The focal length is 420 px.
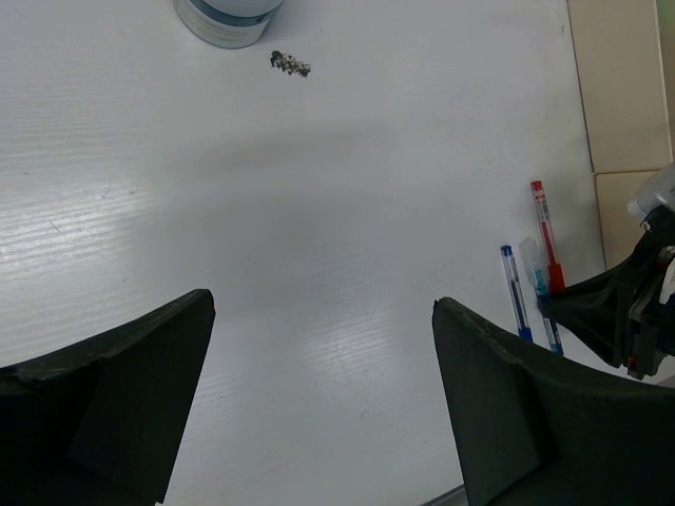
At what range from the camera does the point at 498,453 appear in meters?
0.09

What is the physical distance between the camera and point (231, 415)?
29.6 cm

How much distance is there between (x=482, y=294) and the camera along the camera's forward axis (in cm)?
37.0

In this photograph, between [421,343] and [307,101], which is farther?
[421,343]

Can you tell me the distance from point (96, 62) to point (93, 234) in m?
0.10

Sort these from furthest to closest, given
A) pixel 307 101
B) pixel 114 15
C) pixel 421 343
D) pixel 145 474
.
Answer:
pixel 421 343 → pixel 307 101 → pixel 114 15 → pixel 145 474

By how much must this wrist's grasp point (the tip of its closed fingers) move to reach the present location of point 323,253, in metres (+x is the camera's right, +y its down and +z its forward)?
(-0.005, -0.019, 0.159)

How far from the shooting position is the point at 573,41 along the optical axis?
0.38 m

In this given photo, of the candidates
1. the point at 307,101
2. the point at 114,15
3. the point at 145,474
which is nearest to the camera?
the point at 145,474

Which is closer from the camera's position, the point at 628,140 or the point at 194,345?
the point at 194,345

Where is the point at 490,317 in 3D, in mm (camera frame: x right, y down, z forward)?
(140, 56, 377)

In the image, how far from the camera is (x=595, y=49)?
36.0cm

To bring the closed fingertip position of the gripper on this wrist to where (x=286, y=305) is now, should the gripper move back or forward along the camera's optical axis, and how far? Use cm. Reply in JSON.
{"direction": "forward", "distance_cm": 15.3}

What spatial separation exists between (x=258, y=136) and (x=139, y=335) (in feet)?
0.68

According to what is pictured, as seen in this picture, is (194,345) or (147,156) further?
(147,156)

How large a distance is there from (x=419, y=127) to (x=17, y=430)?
0.32 metres

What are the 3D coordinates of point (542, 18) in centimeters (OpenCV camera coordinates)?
(18.1, -21.0, 36.0)

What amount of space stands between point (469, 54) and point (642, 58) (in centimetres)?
13.7

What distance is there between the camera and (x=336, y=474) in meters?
0.34

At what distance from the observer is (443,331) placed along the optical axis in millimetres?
133

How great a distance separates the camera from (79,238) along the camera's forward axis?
248mm

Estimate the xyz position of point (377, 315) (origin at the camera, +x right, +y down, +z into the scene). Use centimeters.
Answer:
(3.2, 4.7, 33.2)

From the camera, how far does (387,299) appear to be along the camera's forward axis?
1.094 ft

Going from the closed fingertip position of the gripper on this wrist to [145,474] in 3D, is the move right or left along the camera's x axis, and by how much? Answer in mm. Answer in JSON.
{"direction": "left", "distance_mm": 41}

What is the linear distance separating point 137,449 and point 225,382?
0.665ft

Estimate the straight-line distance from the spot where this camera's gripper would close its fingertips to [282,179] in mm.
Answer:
161

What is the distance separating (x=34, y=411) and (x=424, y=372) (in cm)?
32.6
